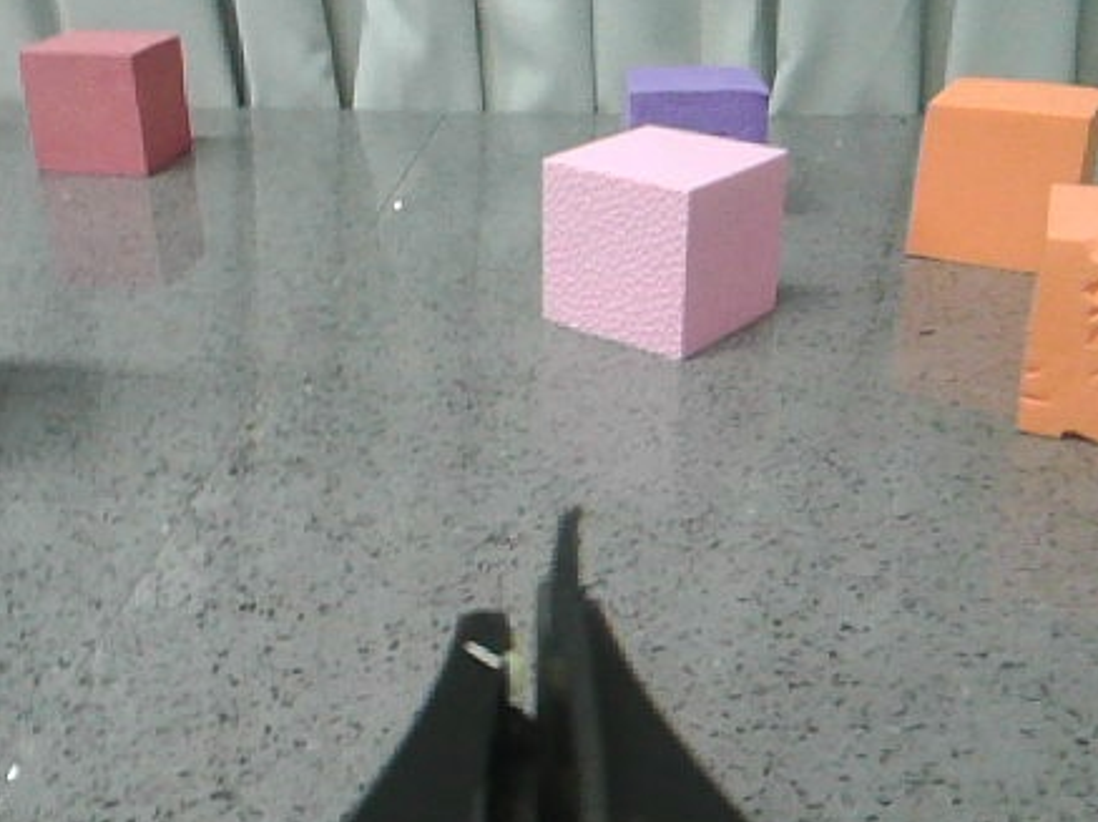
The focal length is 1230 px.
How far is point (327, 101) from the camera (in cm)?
76.8
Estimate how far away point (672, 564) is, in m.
0.301
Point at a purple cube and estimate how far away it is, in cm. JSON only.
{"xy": [722, 101], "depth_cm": 52.7}
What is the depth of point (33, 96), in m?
0.615
